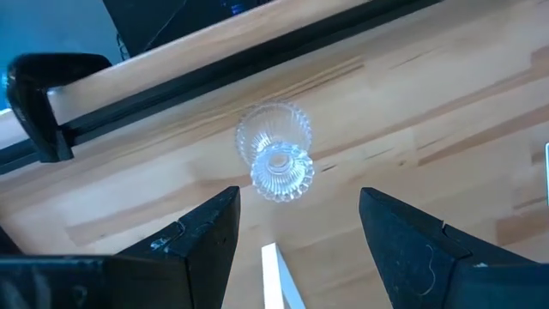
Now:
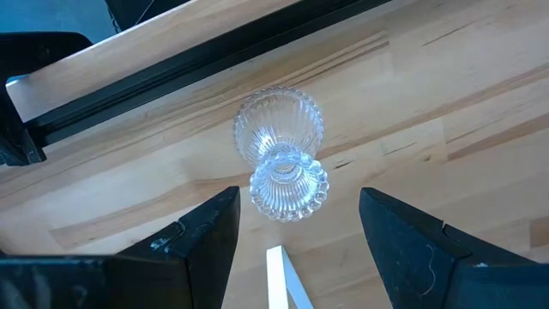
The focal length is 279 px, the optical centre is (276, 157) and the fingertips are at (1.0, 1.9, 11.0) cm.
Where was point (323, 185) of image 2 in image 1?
[310, 171]
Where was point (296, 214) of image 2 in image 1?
[288, 195]
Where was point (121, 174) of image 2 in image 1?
[135, 174]
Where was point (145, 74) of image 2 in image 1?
[162, 87]
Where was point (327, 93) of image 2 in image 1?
[314, 106]
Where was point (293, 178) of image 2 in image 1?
[286, 170]
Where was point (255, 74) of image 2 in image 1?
[254, 88]
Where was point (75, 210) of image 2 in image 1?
[91, 208]
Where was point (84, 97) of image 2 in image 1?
[111, 105]
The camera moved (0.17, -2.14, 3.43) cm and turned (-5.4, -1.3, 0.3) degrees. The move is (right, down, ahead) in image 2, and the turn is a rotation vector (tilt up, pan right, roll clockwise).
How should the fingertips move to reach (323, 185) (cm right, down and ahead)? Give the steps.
In image 1: (310, 171)
Lens distortion: small
Without the rotation = (310, 171) rotated by (5.4, 1.3, -0.3) degrees = (316, 144)
Parallax in y = 144 - 185 = -41 px
Pixels from centre = 144 - 157 = -13 px
Depth = (focal length · move down - pixels from centre · move ahead) / parallax = (279 · (-2.14) - (-13) · 3.43) / (-41) = (-597.06 - (-44.59)) / (-41) = -552.47 / (-41) = 13.5 cm
Right of the camera = (x - centre x) · depth / focal length = (323 - 276) · 13.5 / 279 = 2.3 cm
Down from the camera = (y - centre y) · depth / focal length = (185 - 157) · 13.5 / 279 = 1.4 cm
From the fingertips = (right, down, depth) - fingertips = (2.3, 1.4, 13.5) - (1.0, 1.9, 11.0) = (1.3, -0.5, 2.5) cm
Between the fingers? no
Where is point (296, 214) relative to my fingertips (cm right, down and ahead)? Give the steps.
In image 1: (288, 195)
Lens distortion: small
Without the rotation = (288, 195) rotated by (5.4, 1.3, -0.3) degrees = (294, 168)
Parallax in y = 168 - 214 = -46 px
Pixels from centre = 168 - 157 = 11 px
Depth = (focal length · move down - pixels from centre · move ahead) / parallax = (279 · (-2.14) - 11 · 3.43) / (-46) = (-597.06 - 37.73) / (-46) = -634.79 / (-46) = 13.8 cm
Right of the camera = (x - centre x) · depth / focal length = (296 - 276) · 13.8 / 279 = 1.0 cm
Down from the camera = (y - centre y) · depth / focal length = (214 - 157) · 13.8 / 279 = 2.8 cm
From the fingertips = (right, down, depth) - fingertips = (1.0, 2.8, 13.8) - (1.0, 1.9, 11.0) = (0.0, 0.9, 2.8) cm
Between the fingers? no
